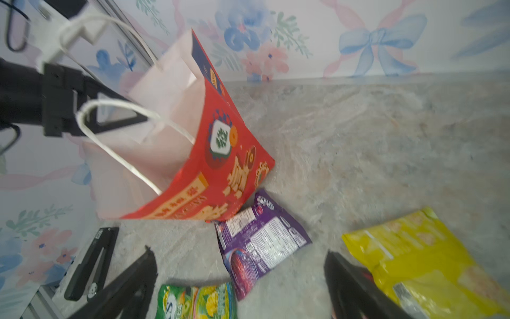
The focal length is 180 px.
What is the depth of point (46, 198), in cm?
48.7
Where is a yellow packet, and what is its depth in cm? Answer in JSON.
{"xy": [413, 256], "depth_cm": 23.0}
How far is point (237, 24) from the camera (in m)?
0.459
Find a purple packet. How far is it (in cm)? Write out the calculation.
Position in the image: (262, 242)
Opposite edges: (224, 265), (287, 212)
Apparent span = sqrt((287 - 224)**2 + (265 - 212)**2) = 82 px
Actual span ~ 14.8 cm
Distance from the camera = focal length * actual span / apparent span = 180 * 14.8 / 82 = 32.5 cm
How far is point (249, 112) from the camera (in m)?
0.514
